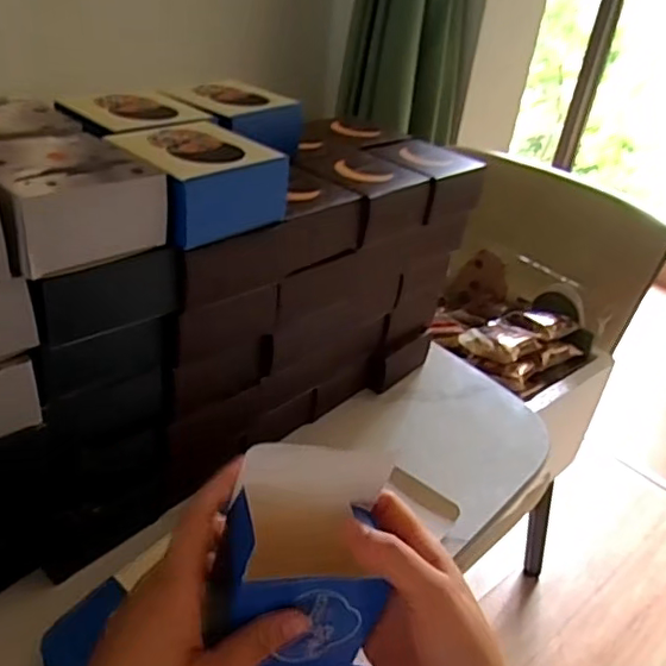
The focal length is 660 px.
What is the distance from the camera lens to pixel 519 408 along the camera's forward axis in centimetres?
69.0

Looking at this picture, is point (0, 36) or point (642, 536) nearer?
point (0, 36)

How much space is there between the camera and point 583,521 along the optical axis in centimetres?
147.7

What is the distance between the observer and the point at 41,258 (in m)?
0.338

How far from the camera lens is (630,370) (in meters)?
2.218

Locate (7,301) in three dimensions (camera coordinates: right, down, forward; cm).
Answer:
(-16.9, -1.6, 34.3)

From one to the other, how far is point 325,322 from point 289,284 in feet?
0.247

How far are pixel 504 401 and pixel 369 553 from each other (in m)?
0.395

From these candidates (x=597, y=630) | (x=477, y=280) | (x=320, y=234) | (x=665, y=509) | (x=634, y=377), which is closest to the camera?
(x=320, y=234)

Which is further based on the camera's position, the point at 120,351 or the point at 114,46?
the point at 114,46

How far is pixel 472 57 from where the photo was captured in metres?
1.421

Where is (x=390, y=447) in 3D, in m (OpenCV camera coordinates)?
(0.054, 0.107, 0.614)

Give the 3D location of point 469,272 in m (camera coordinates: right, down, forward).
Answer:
(0.227, -0.100, 1.102)

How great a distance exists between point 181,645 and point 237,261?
0.236 m

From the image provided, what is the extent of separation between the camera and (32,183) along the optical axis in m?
0.331

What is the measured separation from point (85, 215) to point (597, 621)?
4.312ft

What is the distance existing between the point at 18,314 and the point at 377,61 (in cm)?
122.3

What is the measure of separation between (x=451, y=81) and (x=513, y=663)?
3.821 feet

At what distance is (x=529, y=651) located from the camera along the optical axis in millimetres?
1251

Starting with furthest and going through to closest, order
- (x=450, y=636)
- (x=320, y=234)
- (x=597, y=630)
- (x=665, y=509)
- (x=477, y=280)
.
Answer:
(x=665, y=509) > (x=597, y=630) > (x=477, y=280) > (x=320, y=234) > (x=450, y=636)

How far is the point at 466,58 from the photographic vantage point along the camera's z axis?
1418mm

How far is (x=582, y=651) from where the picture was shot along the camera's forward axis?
1238 mm

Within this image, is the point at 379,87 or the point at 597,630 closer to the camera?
the point at 597,630
